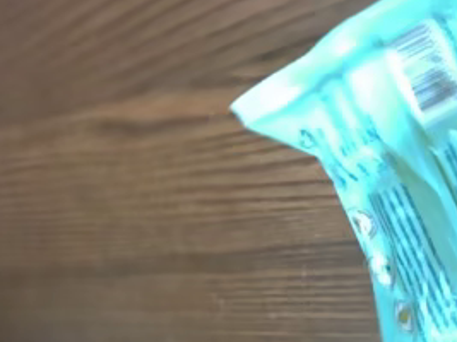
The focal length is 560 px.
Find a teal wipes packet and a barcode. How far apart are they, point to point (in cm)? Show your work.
Teal wipes packet: pixel (385, 101), depth ≈ 17.6 cm
Barcode: pixel (427, 72), depth ≈ 16.9 cm
Offset across the image ≈ 1.4 cm
Depth offset = 17.6 - 16.9 = 0.7 cm
Total distance = √(offset across the image² + depth offset²) = √(1.4² + 0.7²) = 1.6 cm
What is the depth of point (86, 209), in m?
0.269
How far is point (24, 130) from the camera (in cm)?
26.7
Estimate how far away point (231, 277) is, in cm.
24.9
